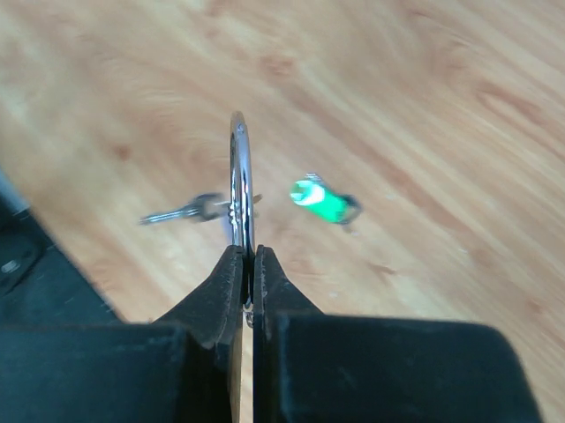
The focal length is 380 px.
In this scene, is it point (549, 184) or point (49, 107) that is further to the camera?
point (49, 107)

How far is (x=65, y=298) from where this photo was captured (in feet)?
1.18

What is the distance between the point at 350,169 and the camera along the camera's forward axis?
0.32 meters

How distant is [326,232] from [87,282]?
0.780ft

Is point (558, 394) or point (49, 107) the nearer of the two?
point (558, 394)

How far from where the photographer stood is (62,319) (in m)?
0.36

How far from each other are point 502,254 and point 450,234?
0.04 metres

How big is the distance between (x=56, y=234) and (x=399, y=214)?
1.082 feet

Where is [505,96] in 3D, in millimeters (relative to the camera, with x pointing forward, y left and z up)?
(305, -170, 89)

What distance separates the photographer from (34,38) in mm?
378

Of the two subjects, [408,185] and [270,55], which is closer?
[408,185]

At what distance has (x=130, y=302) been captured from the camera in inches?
13.81

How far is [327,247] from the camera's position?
1.060 feet

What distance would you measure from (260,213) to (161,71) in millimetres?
168

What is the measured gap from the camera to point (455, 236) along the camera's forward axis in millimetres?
308

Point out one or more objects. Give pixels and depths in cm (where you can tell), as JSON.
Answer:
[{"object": "thin silver metal keyring", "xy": [240, 167]}, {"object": "plain dark metal key", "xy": [181, 211], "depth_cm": 34.5}, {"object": "green-tagged key", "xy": [322, 200], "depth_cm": 31.9}]

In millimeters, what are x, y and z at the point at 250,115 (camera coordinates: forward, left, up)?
(337, 29, 86)

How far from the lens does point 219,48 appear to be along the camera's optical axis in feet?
1.13
